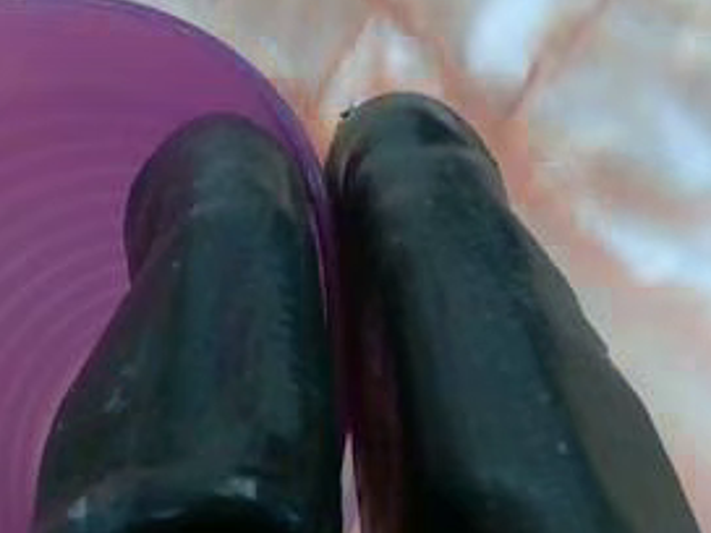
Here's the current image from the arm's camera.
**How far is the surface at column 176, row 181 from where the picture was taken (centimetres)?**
8.4cm.

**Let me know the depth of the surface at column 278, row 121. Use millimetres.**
111mm.

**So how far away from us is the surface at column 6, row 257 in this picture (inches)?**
4.8in.

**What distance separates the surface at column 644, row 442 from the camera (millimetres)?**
70mm.

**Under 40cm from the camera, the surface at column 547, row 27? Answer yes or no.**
Yes.

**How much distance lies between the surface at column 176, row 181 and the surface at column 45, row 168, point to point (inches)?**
1.7in.

